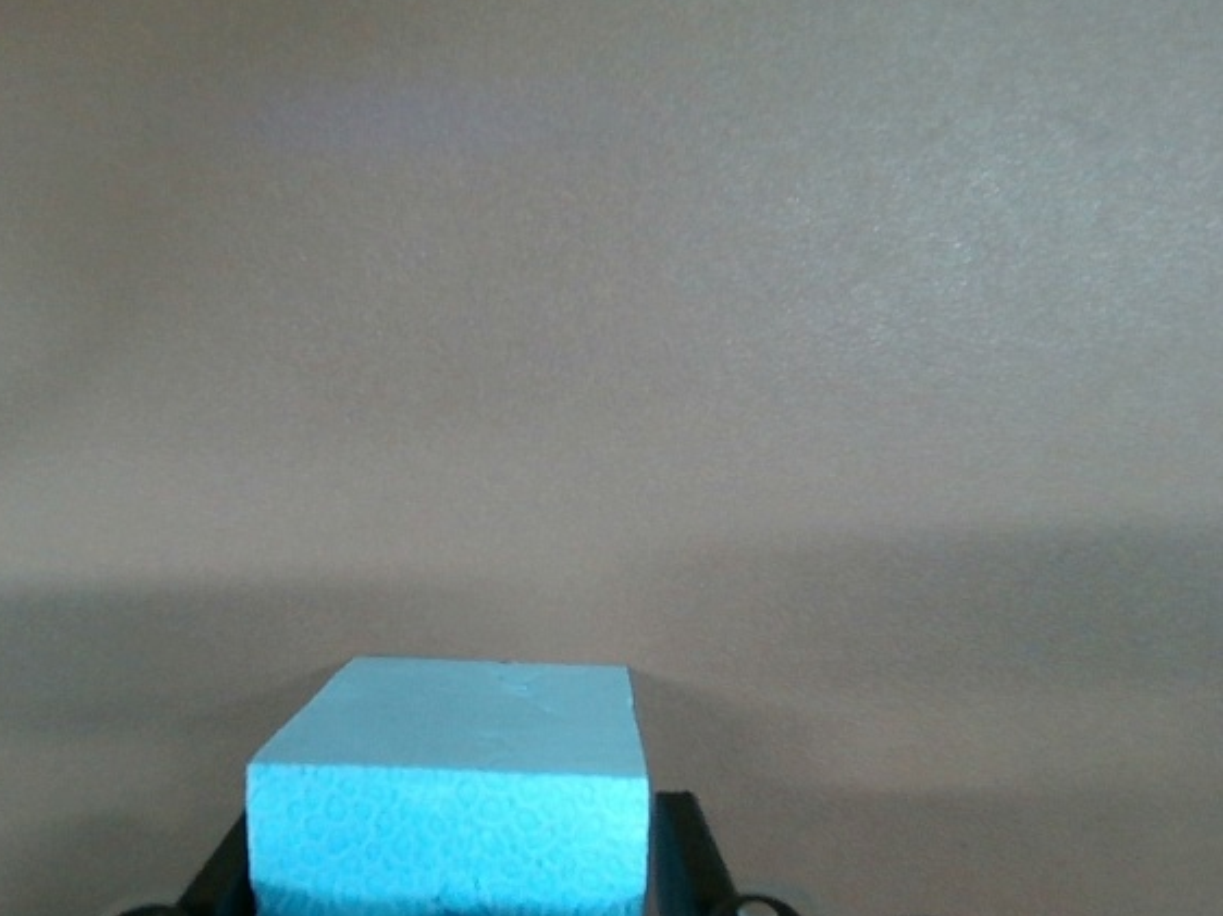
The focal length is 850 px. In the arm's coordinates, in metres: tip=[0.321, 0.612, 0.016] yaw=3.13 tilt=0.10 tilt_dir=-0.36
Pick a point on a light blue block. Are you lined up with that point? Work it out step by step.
Light blue block: pixel (447, 814)
Spot straight below the gripper: (476, 821)
Error right in the image ≈ 0.003 m
Error up in the image ≈ 0.020 m
Image right, in the arm's axes = (cos(yaw), sin(yaw)) = (cos(3.13), sin(3.13)) = (-1.000, 0.012)
Image up, in the arm's axes = (-sin(yaw), cos(yaw)) = (-0.012, -1.000)
Move = error right × image right + error up × image up = 0.003 × (-1.000, 0.012) + 0.020 × (-0.012, -1.000) = (-0.003, -0.020) m
Goal = tip + move = (0.321, 0.612) + (-0.003, -0.020) = (0.318, 0.592) m
Length of the move = √((-0.003)² + (-0.020)²) = 0.02022 m
Lined up (within 0.02 m)? 0.02022 ≥ 0.02, so no
